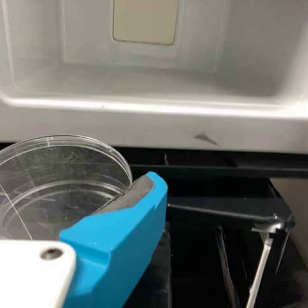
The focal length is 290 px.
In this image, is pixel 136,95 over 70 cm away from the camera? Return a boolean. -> false
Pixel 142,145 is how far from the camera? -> 24.7 cm
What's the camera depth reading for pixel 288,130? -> 26.0 cm
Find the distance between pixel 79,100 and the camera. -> 23.2 cm
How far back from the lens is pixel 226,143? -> 25.8 cm
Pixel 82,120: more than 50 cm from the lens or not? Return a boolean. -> false
